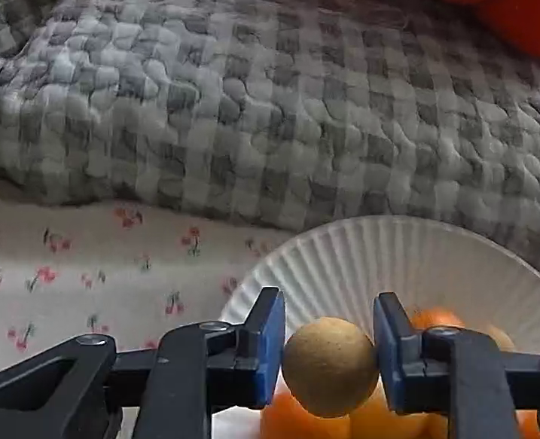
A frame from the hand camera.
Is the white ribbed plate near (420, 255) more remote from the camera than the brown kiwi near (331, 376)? yes
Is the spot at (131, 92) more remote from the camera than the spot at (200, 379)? yes
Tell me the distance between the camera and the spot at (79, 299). 29.4 centimetres
